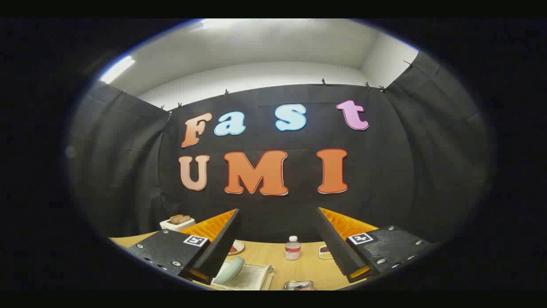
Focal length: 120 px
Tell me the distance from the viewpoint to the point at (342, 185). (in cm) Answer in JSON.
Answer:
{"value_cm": 60}
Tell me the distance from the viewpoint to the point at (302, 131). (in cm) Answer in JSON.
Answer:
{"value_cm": 69}
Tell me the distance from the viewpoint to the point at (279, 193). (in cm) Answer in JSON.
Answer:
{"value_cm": 64}
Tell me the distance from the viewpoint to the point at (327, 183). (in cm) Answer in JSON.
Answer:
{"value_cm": 62}
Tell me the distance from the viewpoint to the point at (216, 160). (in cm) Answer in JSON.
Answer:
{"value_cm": 72}
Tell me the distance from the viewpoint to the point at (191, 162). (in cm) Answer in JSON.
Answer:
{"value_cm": 75}
